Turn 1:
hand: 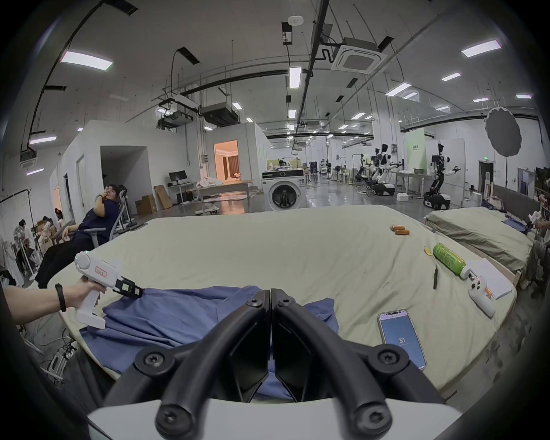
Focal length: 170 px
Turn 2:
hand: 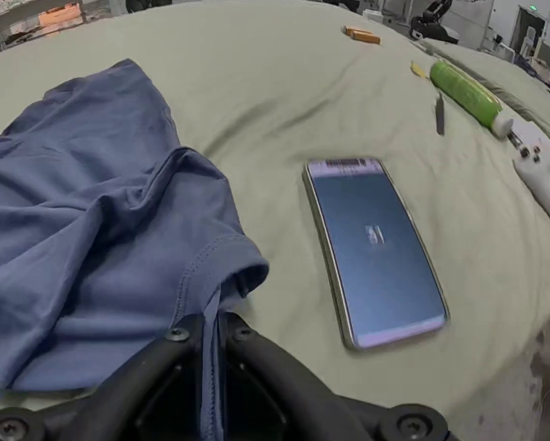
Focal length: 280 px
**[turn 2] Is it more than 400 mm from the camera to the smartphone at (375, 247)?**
No

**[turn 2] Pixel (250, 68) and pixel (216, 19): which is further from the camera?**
Pixel (216, 19)

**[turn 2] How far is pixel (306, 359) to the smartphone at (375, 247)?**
86 mm

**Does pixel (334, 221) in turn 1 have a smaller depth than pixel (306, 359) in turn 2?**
No

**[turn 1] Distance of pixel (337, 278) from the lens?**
425 mm

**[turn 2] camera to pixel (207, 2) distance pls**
758 mm

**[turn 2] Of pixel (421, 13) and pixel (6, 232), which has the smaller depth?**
Pixel (6, 232)

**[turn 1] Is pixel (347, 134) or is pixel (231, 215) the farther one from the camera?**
Pixel (347, 134)

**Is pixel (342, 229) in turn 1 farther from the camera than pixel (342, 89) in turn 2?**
Yes

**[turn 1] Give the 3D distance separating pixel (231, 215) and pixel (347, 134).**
8510 mm

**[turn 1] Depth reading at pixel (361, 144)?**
7350 mm

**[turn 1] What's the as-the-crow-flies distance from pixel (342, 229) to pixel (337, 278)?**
376 mm

